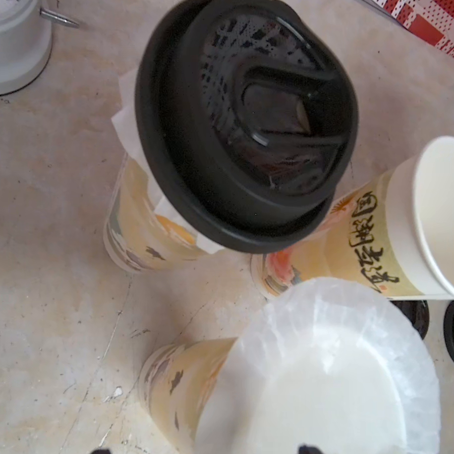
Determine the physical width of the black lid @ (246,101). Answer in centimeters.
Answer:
8.5 centimeters
